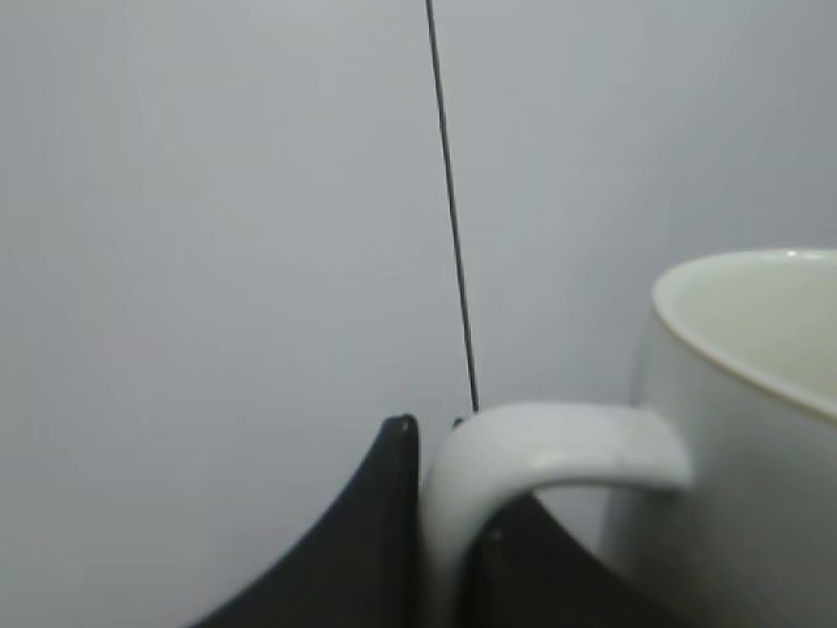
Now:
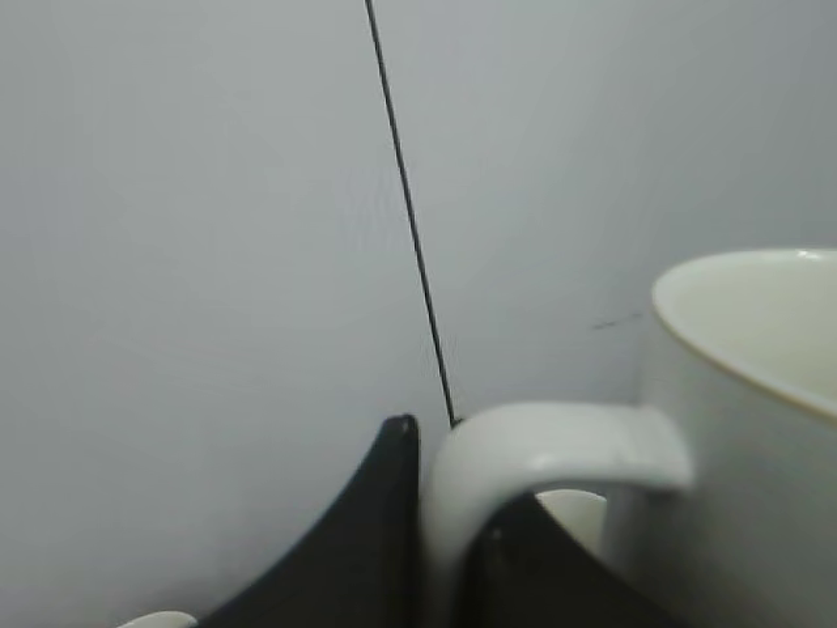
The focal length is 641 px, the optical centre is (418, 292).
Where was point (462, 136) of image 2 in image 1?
[510, 211]
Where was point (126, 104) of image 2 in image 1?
[179, 157]
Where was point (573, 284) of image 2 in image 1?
[617, 371]
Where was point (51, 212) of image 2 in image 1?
[91, 259]
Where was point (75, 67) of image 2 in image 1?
[133, 118]
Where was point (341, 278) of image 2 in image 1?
[377, 346]
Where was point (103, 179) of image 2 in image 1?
[147, 230]
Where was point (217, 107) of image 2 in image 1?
[269, 166]
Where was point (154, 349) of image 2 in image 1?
[176, 408]
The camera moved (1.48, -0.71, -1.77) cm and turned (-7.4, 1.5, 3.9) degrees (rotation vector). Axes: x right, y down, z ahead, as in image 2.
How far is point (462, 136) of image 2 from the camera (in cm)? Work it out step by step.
Same point in image 1: (510, 211)
Lens distortion: small
Corrected for the turn = (510, 211) rotated by (7.4, -1.5, -3.9) degrees = (486, 120)
Disparity in x = 486 - 462 = 24 px
Pixels from centre = 486 - 418 = 68 px
Depth = (focal length * move right - pixels from centre * move ahead) / disparity = (641 * 1.48 - 68 * (-1.77)) / 24 = (948.68 - (-120.36)) / 24 = 1069.04 / 24 = 44.5 cm
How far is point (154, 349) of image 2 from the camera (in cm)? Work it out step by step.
Same point in image 1: (176, 408)
Lens distortion: small
Corrected for the turn = (176, 408) rotated by (7.4, -1.5, -3.9) degrees = (166, 341)
Disparity in x = 166 - 154 = 12 px
Pixels from centre = 166 - 418 = -252 px
Depth = (focal length * move right - pixels from centre * move ahead) / disparity = (641 * 1.48 - (-252) * (-1.77)) / 12 = (948.68 - 446.04) / 12 = 502.64 / 12 = 41.9 cm
